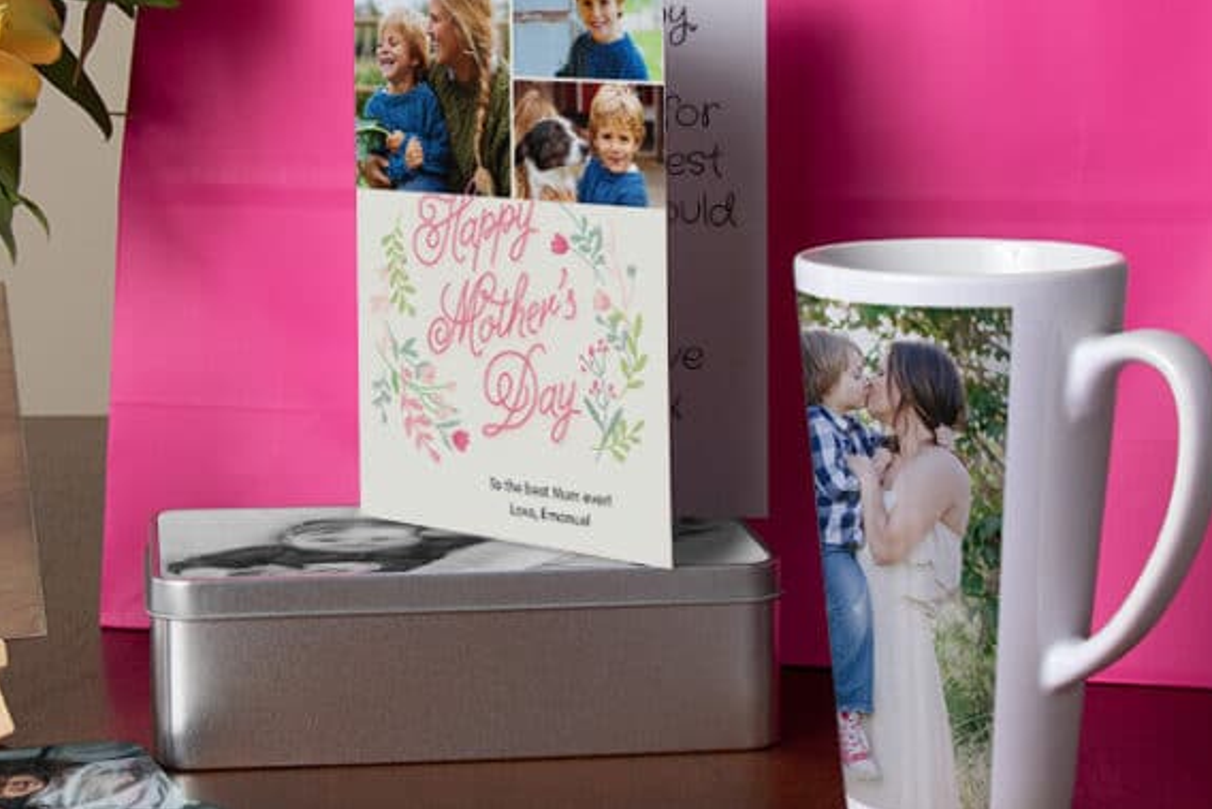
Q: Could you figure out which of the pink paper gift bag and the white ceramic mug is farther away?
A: the pink paper gift bag
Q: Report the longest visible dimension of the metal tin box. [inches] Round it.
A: Probably 7 inches.
